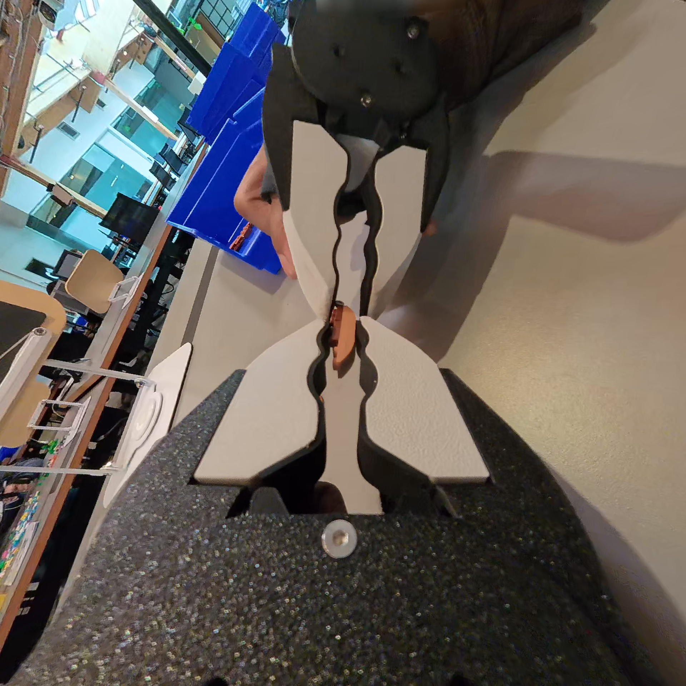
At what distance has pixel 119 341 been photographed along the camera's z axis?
1.518 m

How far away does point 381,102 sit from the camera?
135 mm

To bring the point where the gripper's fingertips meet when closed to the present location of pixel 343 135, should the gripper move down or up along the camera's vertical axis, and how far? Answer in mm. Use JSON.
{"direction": "up", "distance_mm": 100}

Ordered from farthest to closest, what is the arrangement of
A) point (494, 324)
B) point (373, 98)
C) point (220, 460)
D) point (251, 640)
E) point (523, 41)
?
point (523, 41), point (494, 324), point (373, 98), point (220, 460), point (251, 640)

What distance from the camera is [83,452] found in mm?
1258

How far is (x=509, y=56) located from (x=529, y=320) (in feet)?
0.709

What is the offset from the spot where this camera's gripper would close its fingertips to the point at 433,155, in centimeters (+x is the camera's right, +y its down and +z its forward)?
(4.7, -8.6, 0.2)

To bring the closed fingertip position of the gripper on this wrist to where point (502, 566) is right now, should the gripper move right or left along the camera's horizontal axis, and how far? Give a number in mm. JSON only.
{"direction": "right", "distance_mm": 27}

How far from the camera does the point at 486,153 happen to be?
0.706ft

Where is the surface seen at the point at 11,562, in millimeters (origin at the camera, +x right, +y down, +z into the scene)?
(-1350, 895, 1172)

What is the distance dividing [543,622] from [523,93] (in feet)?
1.000

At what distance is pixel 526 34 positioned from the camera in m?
0.205

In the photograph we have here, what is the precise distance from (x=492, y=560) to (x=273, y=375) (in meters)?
0.070

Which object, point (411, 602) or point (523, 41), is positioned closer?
point (411, 602)

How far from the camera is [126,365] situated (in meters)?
2.680

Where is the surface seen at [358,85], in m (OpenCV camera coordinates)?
(0.007, -0.118, 0.132)

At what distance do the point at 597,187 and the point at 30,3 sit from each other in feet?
23.050

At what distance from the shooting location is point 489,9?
0.186 metres

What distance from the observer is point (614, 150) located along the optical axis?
0.510 ft

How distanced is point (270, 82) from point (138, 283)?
1.989 metres

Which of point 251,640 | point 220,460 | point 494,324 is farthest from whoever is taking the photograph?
point 494,324

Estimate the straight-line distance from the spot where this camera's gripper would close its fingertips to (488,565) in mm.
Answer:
110

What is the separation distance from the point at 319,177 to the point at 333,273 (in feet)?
0.147

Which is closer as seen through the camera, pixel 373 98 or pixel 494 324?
pixel 373 98

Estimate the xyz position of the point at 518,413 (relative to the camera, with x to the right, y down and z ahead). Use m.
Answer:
(0.082, 0.033, 0.135)

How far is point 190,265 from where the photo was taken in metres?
0.699

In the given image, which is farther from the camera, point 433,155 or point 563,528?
point 433,155
